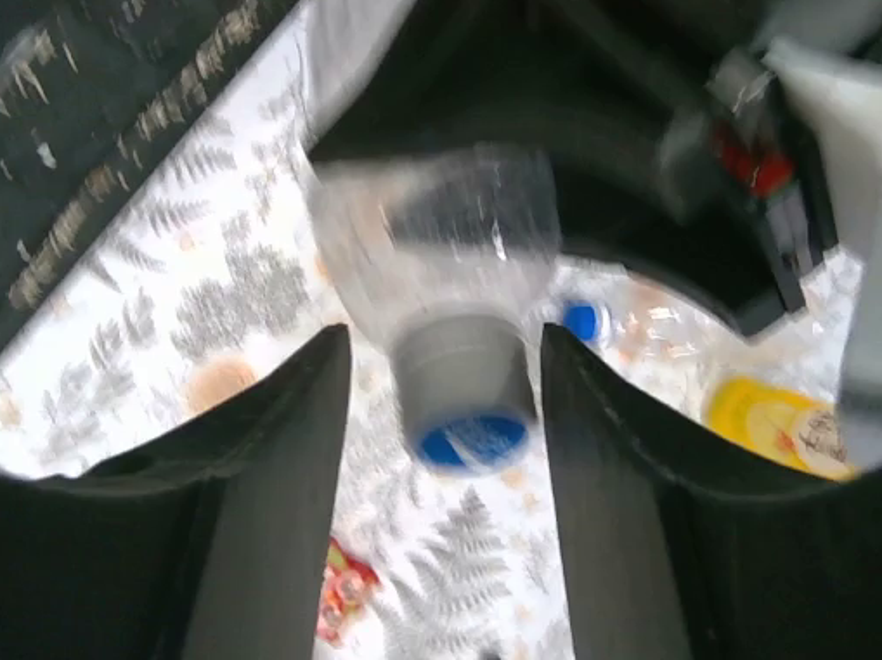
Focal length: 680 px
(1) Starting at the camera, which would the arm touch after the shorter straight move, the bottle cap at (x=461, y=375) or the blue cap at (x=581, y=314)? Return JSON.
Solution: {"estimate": "the bottle cap"}
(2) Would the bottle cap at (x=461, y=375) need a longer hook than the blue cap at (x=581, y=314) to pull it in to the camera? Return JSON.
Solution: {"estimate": "no"}
